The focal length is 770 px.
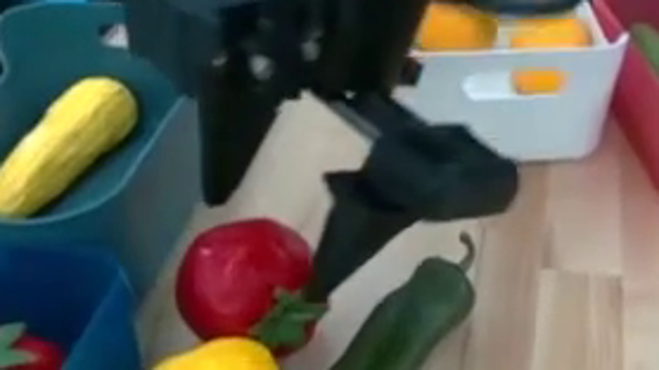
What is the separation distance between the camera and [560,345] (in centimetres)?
36.0

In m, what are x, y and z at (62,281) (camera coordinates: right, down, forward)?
(-0.116, 0.044, 0.363)

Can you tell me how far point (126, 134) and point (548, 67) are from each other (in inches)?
10.68

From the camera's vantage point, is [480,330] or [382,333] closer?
[382,333]

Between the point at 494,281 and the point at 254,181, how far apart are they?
170 mm

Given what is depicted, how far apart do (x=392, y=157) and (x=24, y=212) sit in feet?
0.905

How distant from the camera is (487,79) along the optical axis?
1.453ft

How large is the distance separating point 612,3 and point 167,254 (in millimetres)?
349

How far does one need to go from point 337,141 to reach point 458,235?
0.124 metres

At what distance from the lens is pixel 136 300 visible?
1.343 feet

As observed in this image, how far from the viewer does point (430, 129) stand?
0.925ft

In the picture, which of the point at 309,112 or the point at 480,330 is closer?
the point at 480,330

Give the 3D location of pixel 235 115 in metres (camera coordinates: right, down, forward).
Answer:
(-0.039, -0.029, 0.353)

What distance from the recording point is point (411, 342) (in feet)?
1.114

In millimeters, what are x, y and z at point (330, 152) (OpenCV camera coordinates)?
(3, -20, 511)

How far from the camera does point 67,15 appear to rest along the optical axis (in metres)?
0.521

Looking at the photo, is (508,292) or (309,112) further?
(309,112)

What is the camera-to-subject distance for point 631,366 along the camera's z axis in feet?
1.132

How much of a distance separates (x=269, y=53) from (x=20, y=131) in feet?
0.979

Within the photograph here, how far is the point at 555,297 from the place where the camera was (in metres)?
0.386

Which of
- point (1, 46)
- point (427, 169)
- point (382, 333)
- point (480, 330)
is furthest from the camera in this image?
point (1, 46)

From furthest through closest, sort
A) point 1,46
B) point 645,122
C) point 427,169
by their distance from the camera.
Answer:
point 1,46, point 645,122, point 427,169

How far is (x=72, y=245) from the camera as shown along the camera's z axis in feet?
1.163
